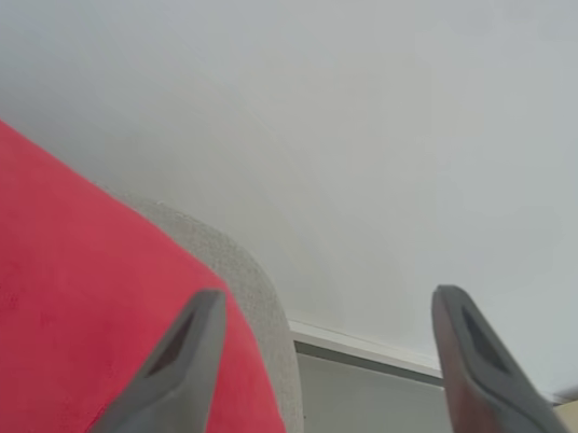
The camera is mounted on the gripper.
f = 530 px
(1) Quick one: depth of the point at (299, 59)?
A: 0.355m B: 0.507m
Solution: A: 0.355m
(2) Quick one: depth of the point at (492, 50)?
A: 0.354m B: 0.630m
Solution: A: 0.354m
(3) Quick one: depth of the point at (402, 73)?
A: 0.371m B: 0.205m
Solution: A: 0.371m
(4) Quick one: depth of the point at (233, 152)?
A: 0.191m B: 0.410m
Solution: B: 0.410m
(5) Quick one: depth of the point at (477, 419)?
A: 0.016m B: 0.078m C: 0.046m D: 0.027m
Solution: B: 0.078m
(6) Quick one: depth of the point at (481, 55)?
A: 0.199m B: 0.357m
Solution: B: 0.357m
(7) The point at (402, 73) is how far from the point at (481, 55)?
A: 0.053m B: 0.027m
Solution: A: 0.053m
